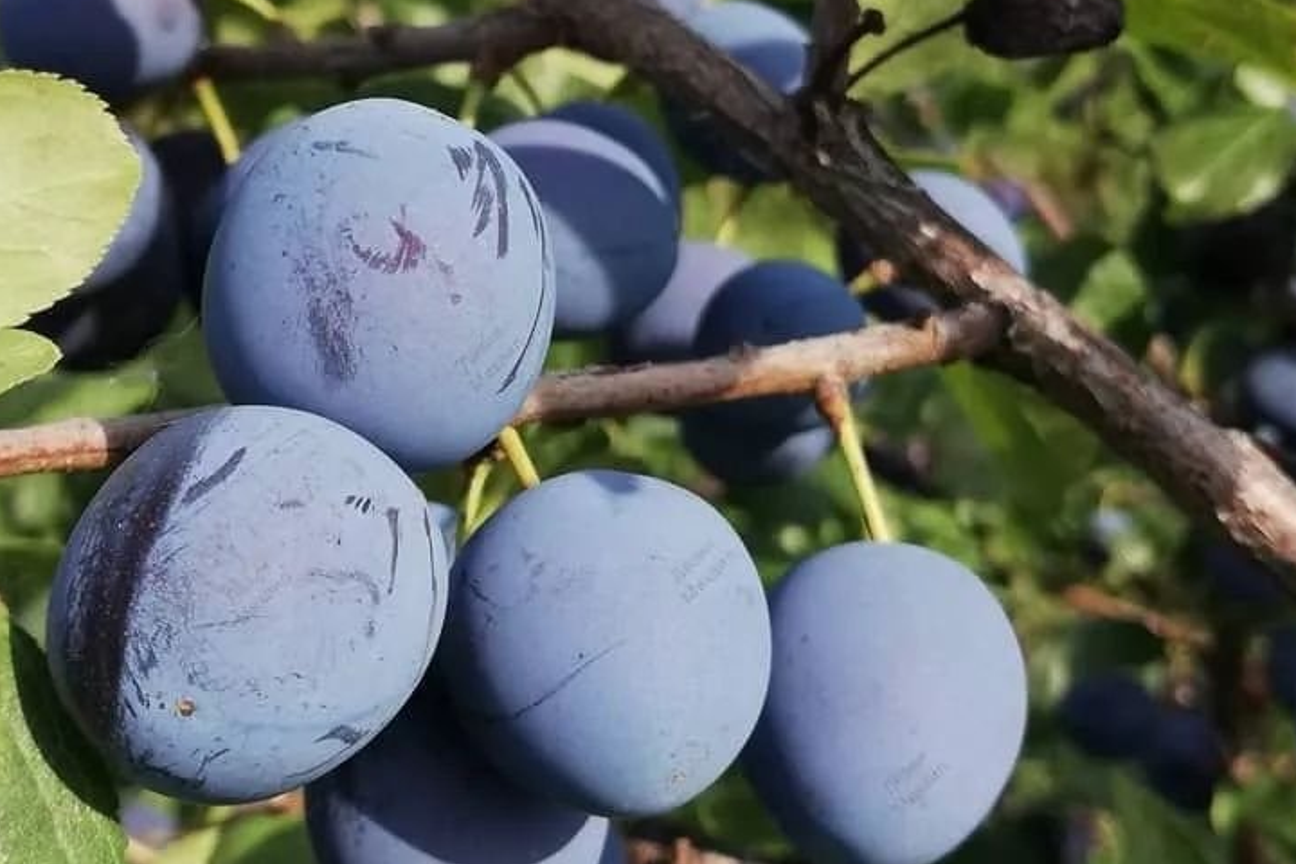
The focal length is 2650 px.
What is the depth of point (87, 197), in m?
0.179
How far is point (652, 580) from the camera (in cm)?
16.6
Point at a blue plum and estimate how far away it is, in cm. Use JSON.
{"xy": [245, 605], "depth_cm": 15.1}
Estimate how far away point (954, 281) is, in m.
0.192
